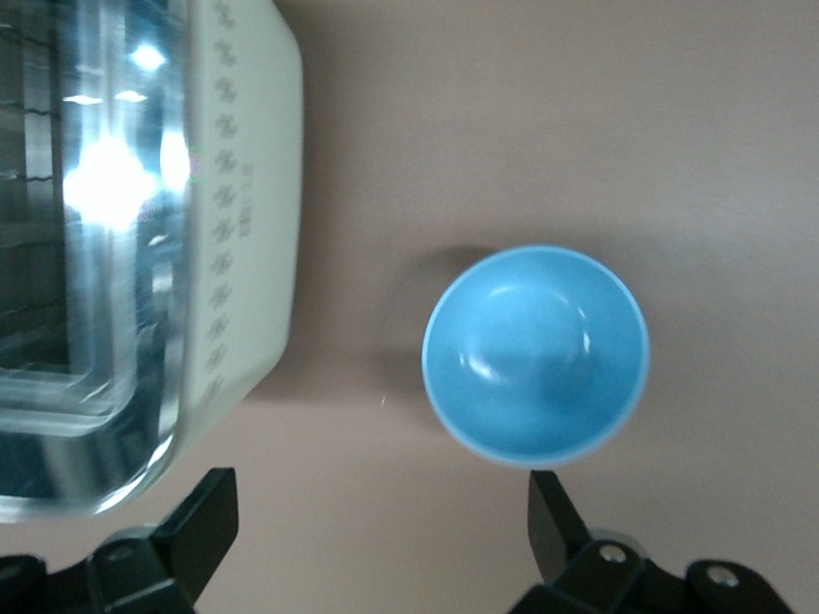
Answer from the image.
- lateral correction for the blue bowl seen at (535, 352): Right.
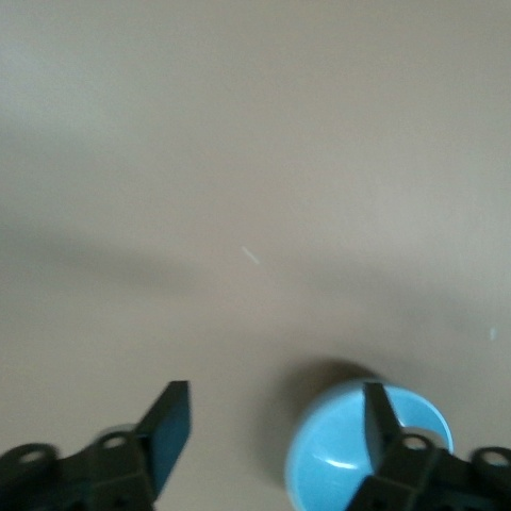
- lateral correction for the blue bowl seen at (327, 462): Right.
